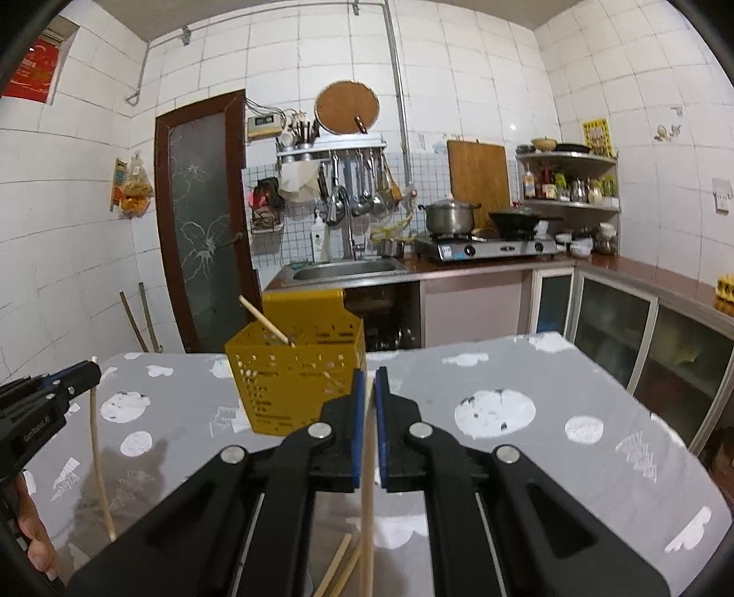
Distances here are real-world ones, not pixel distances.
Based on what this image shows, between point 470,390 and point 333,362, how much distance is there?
21.3 cm

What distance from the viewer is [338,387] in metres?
0.289

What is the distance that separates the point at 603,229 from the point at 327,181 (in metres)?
1.729

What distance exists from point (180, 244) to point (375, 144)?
4.290ft

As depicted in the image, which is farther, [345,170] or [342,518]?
[345,170]

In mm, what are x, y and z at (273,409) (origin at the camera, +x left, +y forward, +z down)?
(112, 306, 128)

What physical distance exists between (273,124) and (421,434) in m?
1.681

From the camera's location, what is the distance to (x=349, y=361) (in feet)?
0.911

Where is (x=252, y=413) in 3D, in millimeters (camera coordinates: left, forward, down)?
(144, 313, 140)

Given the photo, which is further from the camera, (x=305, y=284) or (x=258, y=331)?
(x=305, y=284)

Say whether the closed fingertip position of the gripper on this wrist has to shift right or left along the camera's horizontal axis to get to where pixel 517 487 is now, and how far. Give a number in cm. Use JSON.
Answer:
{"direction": "right", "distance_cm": 3.2}

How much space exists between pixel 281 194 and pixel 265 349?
1251mm

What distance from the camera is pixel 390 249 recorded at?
1.505 metres

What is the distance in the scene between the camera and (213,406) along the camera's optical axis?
36.9cm

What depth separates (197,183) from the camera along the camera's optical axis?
53.74 inches

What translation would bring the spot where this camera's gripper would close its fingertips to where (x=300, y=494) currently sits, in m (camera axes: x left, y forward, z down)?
(0.015, -0.081, 0.004)

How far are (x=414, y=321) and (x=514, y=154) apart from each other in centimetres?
139.4

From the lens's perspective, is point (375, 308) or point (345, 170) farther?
point (345, 170)

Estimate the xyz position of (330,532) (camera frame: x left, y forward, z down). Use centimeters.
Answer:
(3.3, 18.8, 20.5)

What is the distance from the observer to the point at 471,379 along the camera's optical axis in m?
0.396

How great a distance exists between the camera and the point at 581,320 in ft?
3.953

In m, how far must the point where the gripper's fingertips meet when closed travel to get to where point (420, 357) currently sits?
0.357

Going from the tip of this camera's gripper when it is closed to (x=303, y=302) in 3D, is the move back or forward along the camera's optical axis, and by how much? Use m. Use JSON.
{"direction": "forward", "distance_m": 0.213}

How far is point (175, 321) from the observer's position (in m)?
1.564

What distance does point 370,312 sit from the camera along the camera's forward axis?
1198mm

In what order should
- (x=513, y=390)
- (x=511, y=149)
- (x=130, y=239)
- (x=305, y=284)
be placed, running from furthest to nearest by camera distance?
1. (x=511, y=149)
2. (x=130, y=239)
3. (x=305, y=284)
4. (x=513, y=390)

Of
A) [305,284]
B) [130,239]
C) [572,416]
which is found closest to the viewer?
[572,416]
